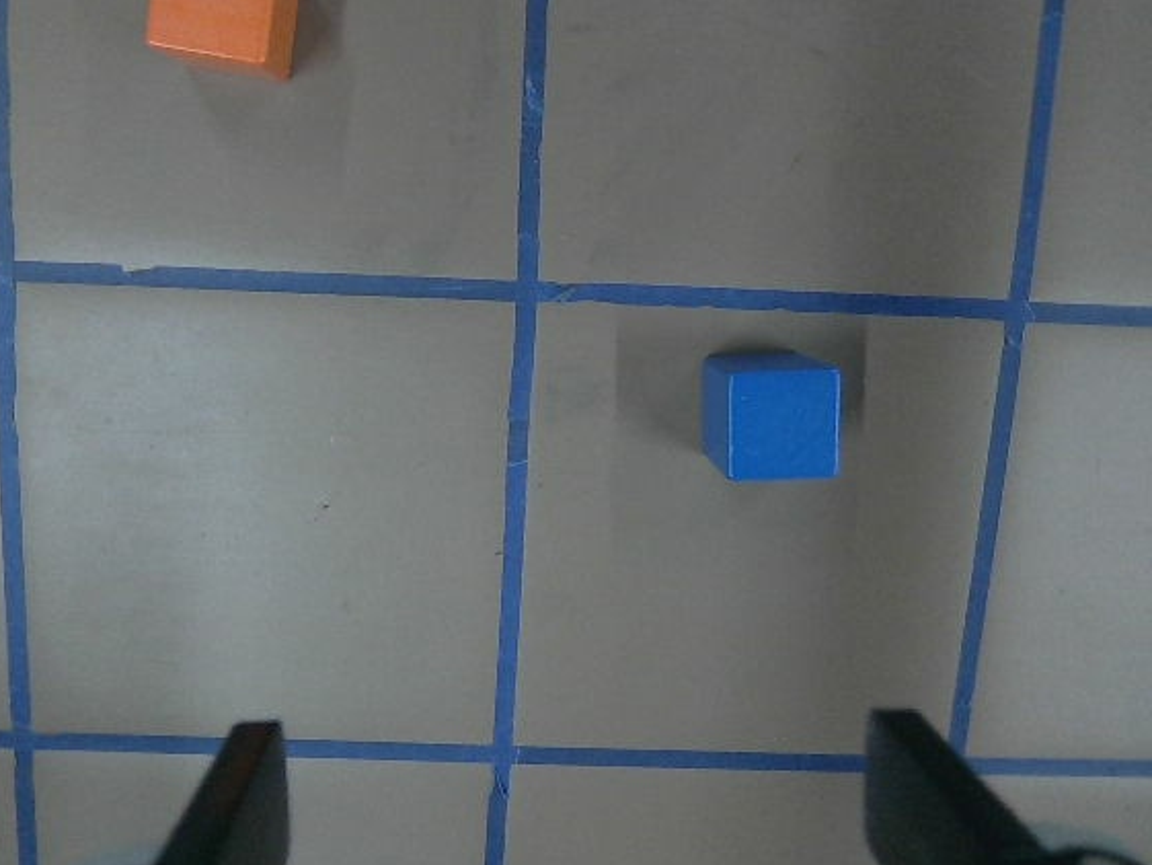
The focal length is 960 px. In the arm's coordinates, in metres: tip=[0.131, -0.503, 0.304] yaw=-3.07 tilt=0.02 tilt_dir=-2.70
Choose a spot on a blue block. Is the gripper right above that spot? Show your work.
Blue block: pixel (771, 401)
Spot straight below the gripper: (512, 447)
Error right in the image ~ 0.111 m
Error up in the image ~ 0.025 m
Image right, in the arm's axes = (cos(yaw), sin(yaw)) = (cos(-3.07), sin(-3.07)) = (-0.997, -0.072)
Image up, in the arm's axes = (-sin(yaw), cos(yaw)) = (0.072, -0.997)
Move = error right * image right + error up * image up = 0.111 * (-0.997, -0.072) + 0.025 * (0.072, -0.997) = (-0.109, -0.033) m
Goal = tip + move = (0.131, -0.503) + (-0.109, -0.033) = (0.022, -0.536) m
Distance to move = sqrt((-0.109)**2 + (-0.033)**2) = 0.114 m
Lined up (within 0.02 m)? 0.114 >= 0.02, so no
